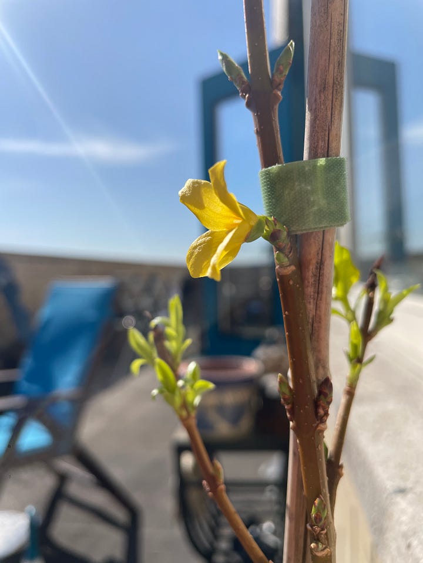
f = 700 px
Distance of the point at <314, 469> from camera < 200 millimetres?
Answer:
Yes.
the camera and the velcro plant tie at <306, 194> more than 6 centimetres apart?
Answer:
Yes.
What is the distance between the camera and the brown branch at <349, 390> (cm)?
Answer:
It's roughly 16.2 centimetres from the lens.
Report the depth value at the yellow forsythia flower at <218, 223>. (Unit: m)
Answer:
Approximately 0.141 metres.
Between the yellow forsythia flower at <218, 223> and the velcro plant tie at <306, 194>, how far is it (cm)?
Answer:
roughly 1.9 centimetres
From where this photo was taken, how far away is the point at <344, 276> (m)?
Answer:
Looks like 0.171 metres.
